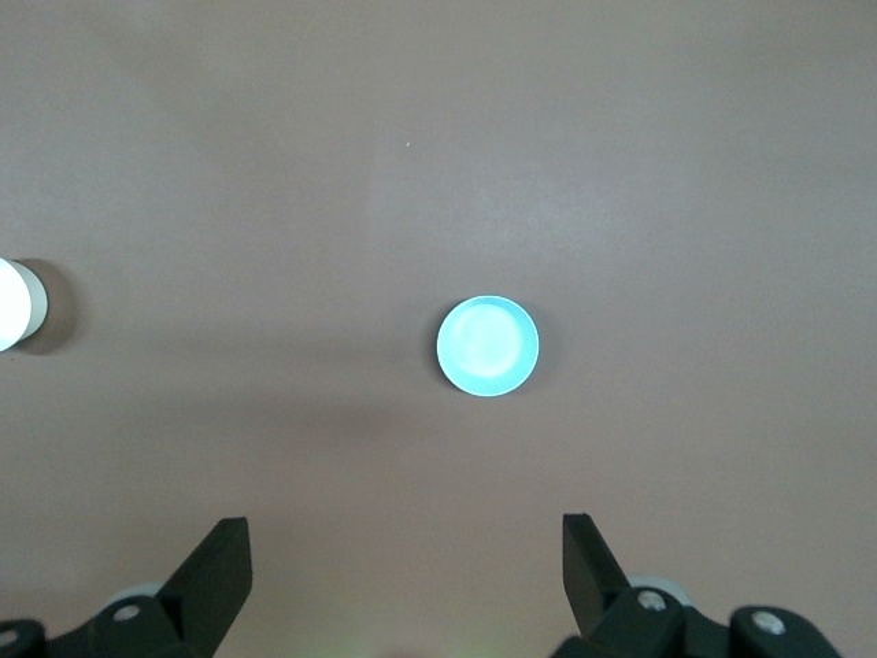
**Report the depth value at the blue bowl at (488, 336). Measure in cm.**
66.2 cm

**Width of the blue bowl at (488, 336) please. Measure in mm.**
121 mm

